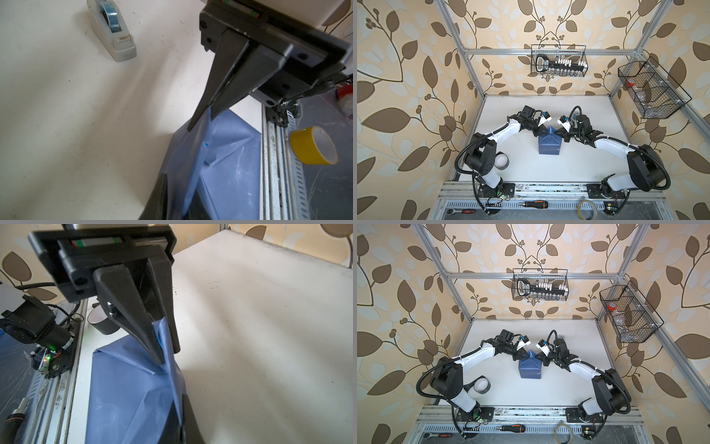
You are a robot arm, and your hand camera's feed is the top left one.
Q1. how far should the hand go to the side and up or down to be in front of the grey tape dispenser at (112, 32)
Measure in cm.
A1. left 12.3; up 10.8

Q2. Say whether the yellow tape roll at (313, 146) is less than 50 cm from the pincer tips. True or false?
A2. true

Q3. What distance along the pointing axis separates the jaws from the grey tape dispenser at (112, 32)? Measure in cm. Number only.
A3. 22.5

